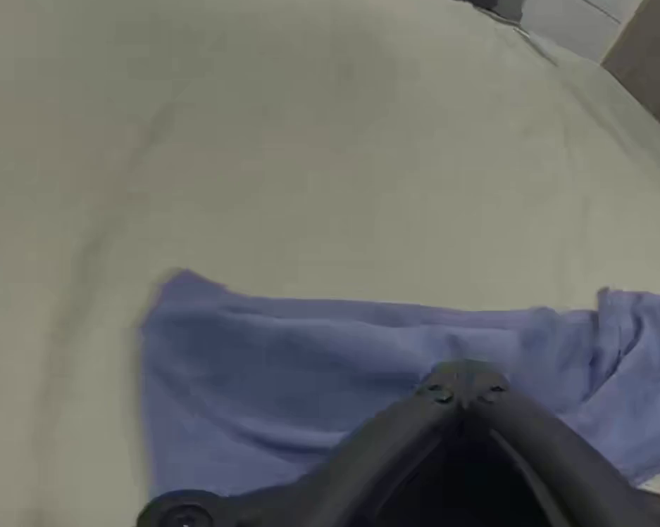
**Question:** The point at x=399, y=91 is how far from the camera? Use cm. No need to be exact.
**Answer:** about 41 centimeters

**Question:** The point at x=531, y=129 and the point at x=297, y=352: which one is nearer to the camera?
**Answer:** the point at x=297, y=352

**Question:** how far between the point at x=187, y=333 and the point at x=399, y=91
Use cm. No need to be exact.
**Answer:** about 34 centimeters

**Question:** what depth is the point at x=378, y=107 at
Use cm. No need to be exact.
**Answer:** about 38 centimeters

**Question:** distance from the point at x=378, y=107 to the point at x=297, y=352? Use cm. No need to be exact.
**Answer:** about 28 centimeters

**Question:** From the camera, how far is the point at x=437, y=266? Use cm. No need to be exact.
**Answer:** about 27 centimeters

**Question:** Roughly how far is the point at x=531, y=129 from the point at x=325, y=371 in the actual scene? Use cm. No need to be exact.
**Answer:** about 44 centimeters

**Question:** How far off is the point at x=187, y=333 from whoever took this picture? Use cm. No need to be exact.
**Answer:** about 19 centimeters

